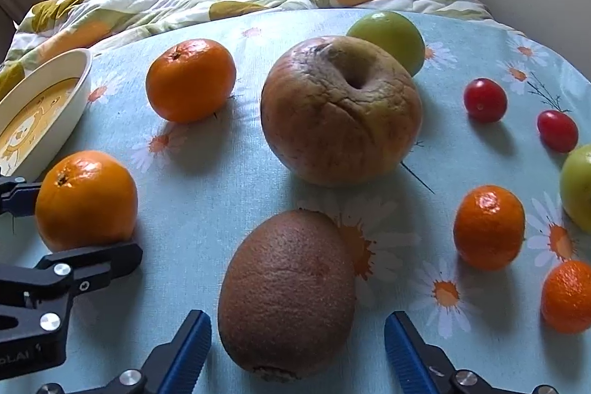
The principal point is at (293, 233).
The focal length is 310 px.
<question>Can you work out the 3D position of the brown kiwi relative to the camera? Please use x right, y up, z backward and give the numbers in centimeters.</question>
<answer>[-0.2, -1.7, -9.5]</answer>
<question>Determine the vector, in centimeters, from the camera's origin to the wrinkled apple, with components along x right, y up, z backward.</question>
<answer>[1.6, 4.4, -10.0]</answer>
